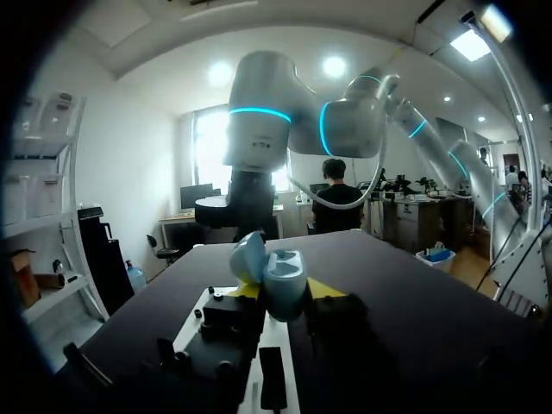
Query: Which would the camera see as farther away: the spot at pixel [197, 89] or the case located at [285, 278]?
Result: the spot at pixel [197, 89]
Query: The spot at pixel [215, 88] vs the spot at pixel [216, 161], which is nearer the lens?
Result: the spot at pixel [215, 88]
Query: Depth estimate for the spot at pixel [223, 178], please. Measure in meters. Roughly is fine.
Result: 2.8 m
